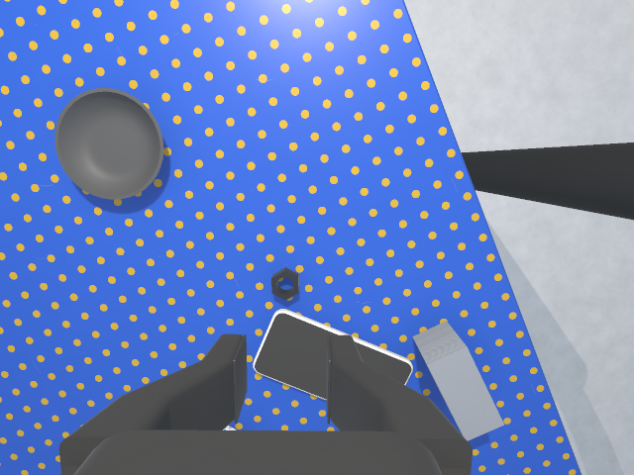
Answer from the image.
1. Guess how far the phone near [304, 354] is from the lens. In cm, please.
40.4 centimetres.
2. Could you estimate how far the bowl near [109, 143] is from the camera? In cm, please.
37.1 centimetres.
3. Give me the depth of the block near [459, 380]. In cm, please.
35.5 centimetres.
4. Between the phone near [304, 354] and the bowl near [109, 143], what's the distance? In cm, please.
27.4 centimetres.
5. depth from camera for the spot at pixel [221, 279]
In cm, please.
39.9 centimetres.
